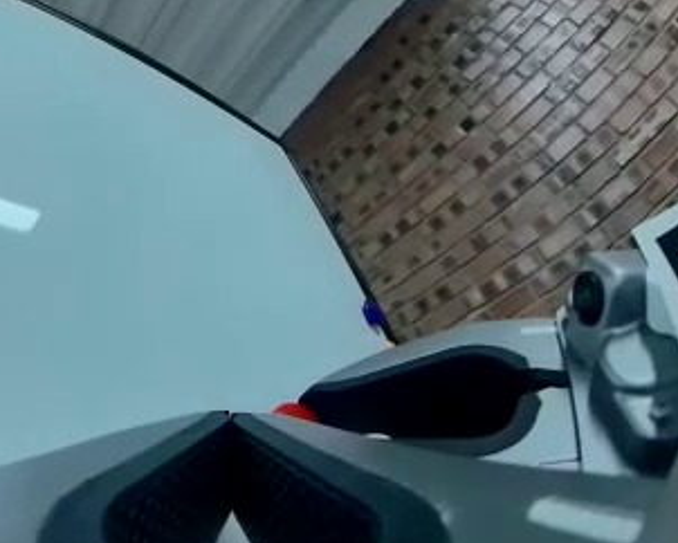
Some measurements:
**Question:** In terms of distance from the camera, does the spot at (432, 182) exceed the spot at (46, 252)?
1. No
2. Yes
**Answer:** 2

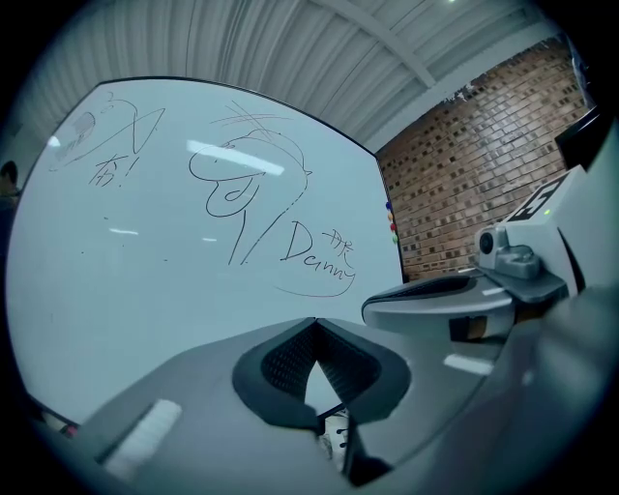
**Question:** In terms of distance from the camera, does the spot at (231, 216) exceed the spot at (298, 124)?
1. No
2. Yes
**Answer:** 1

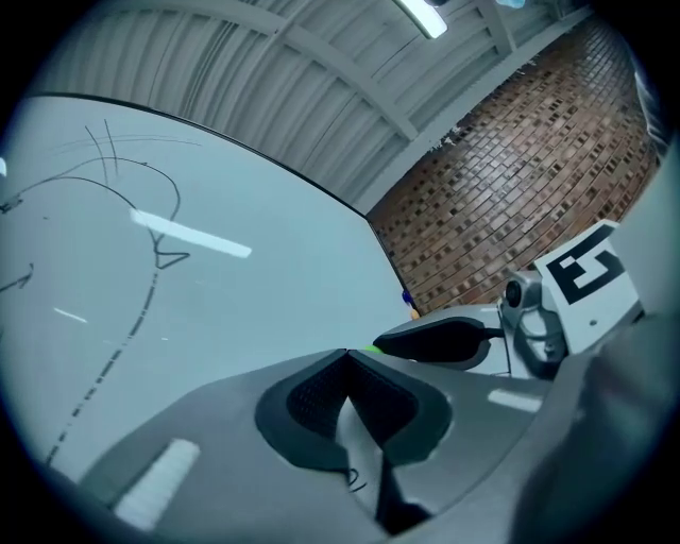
**Question:** In terms of distance from the camera, does the spot at (360, 357) exceed the spot at (390, 373)?
1. No
2. Yes
**Answer:** 2

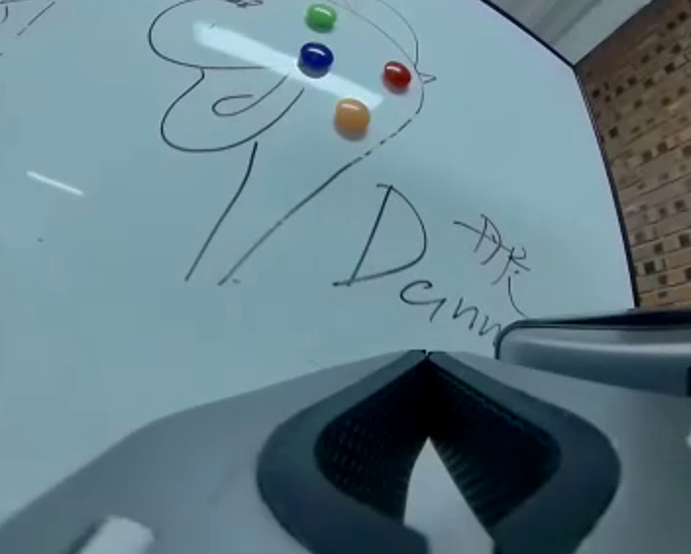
**Question:** In terms of distance from the camera, does the spot at (578, 42) exceed the spot at (252, 242)?
1. Yes
2. No
**Answer:** 1

